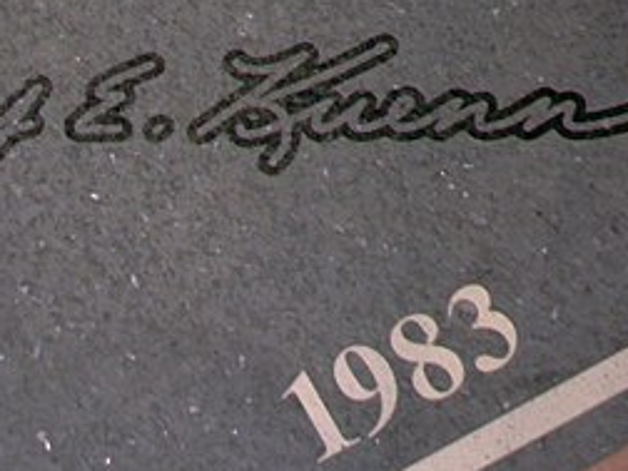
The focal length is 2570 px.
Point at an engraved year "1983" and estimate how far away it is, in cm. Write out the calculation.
Position in the image: (417, 360)
Opposite edges: (307, 419), (504, 315)
Span in pixels = sqrt((504 - 307)**2 + (419 - 315)**2) = 223 px
Actual span ~ 15.5 cm
Distance from the camera = focal length * actual span / span in pixels = 2570 * 15.5 / 223 = 178.6 cm
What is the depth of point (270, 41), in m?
1.866
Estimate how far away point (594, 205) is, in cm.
182.6
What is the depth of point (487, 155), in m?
1.836
